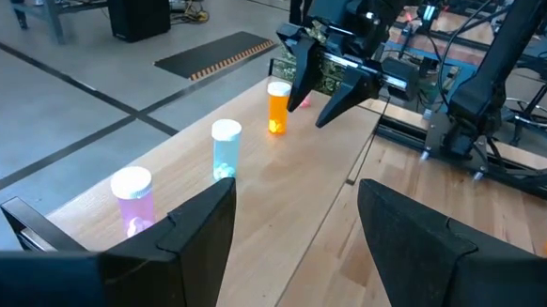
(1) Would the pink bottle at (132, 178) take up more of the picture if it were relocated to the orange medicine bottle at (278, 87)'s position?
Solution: no
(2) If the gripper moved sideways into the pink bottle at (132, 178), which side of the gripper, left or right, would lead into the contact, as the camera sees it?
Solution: left
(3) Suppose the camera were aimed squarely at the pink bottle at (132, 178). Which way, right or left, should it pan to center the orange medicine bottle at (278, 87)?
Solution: right
